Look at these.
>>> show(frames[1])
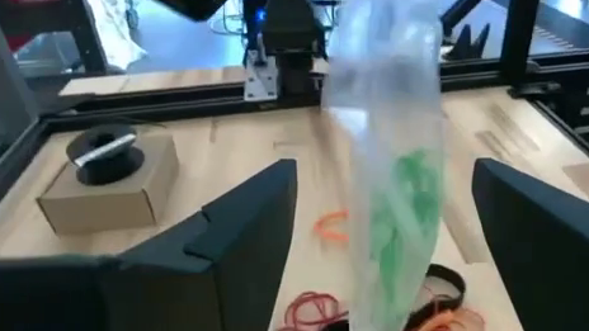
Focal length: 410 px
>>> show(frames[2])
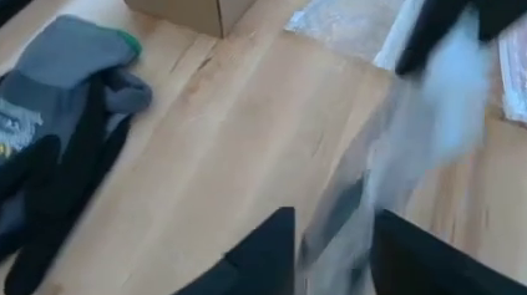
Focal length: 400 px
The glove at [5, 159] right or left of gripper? left
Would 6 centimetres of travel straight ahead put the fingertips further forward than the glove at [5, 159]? no
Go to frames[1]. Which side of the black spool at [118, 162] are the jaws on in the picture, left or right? right
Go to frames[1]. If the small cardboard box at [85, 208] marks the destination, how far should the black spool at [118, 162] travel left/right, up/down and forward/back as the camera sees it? left by 2.7 centimetres, down by 4.5 centimetres and back by 1.3 centimetres
